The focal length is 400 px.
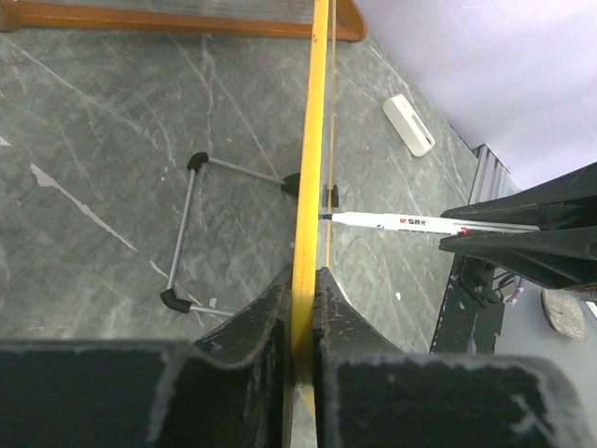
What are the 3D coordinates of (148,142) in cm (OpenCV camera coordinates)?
(-13.8, -7.6, 38.1)

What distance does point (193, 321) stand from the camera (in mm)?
342

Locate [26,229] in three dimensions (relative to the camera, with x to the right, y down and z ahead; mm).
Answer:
(-195, 4, 300)

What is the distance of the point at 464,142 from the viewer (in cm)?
77.1

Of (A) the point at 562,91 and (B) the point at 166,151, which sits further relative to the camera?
(A) the point at 562,91

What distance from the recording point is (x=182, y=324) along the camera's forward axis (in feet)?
1.104

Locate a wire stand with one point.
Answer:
(182, 230)

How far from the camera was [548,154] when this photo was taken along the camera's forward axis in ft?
2.541

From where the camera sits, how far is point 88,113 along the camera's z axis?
35.9cm

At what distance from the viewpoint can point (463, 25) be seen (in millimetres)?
701

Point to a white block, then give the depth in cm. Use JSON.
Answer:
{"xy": [409, 124], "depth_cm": 62.2}

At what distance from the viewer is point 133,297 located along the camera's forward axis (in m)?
0.323

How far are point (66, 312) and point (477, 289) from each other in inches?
20.57

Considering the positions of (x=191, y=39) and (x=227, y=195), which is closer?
(x=227, y=195)

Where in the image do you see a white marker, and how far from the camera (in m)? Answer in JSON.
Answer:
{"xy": [395, 221], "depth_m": 0.223}

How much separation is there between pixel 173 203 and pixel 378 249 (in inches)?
10.22

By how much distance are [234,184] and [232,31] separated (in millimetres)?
209

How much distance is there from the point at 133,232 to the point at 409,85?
22.86 inches

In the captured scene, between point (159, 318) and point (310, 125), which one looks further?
point (159, 318)

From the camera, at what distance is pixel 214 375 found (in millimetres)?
42
